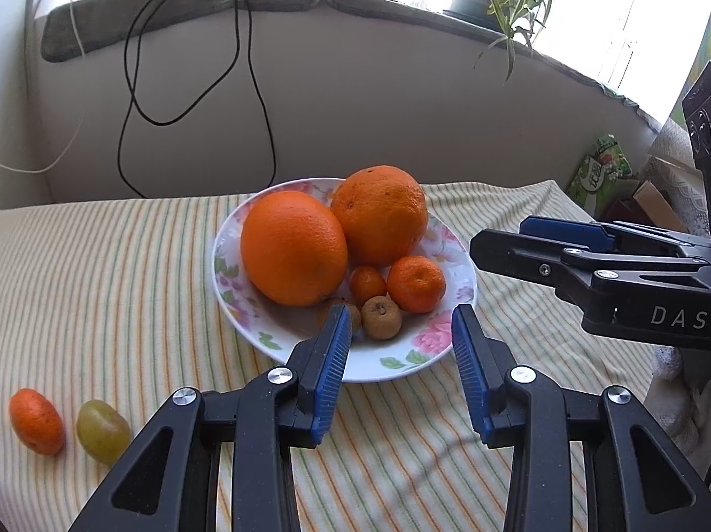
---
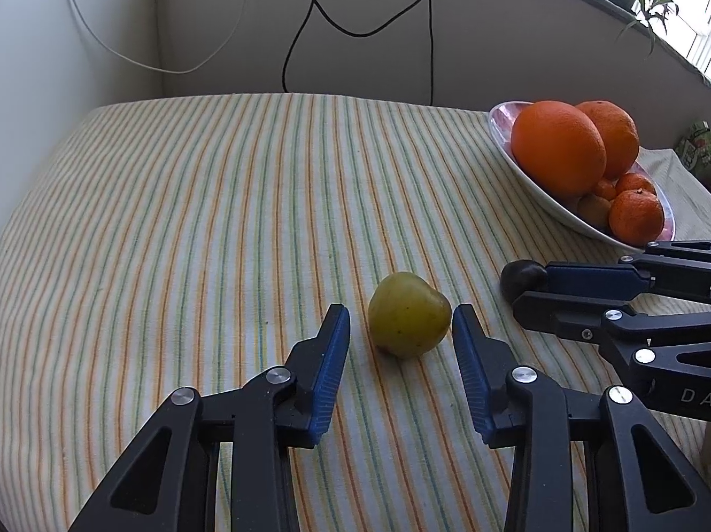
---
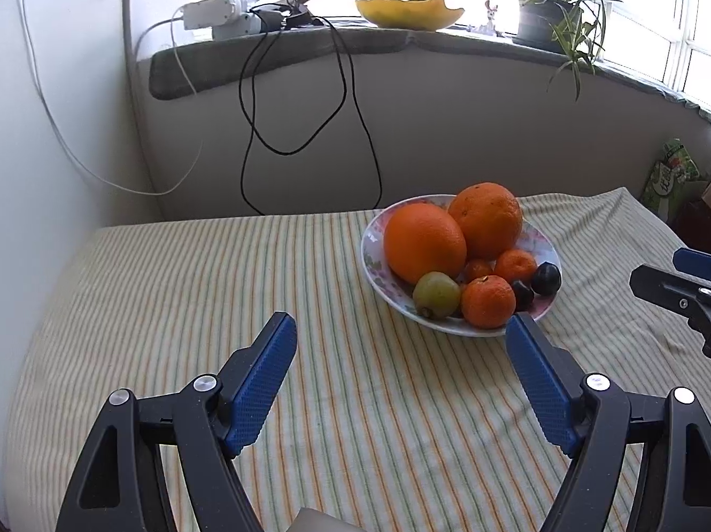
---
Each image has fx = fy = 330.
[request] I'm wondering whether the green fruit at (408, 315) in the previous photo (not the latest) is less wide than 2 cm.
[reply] no
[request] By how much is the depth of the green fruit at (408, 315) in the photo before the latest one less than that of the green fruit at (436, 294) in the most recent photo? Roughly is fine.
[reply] 10 cm
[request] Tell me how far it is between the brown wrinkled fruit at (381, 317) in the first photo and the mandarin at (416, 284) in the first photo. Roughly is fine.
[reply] 3 cm
